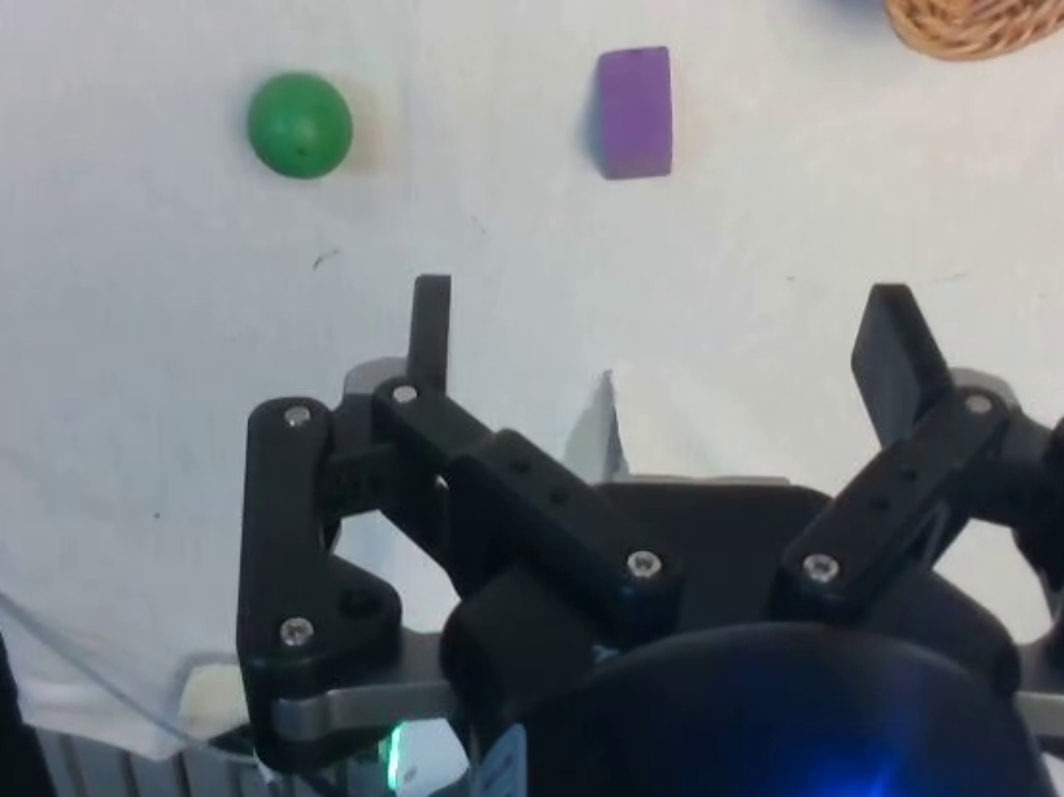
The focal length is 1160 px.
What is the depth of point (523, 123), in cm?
51.0
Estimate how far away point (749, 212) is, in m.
0.53
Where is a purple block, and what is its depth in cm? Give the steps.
Pixel: (632, 77)
Opposite edges: (634, 50), (634, 177)
Apparent span = 177 − 50 = 127 px
Actual span ≈ 5.2 cm
Distance from the camera = focal length × actual span / apparent span = 1160 × 5.2 / 127 = 47.5 cm
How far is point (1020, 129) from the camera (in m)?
0.50
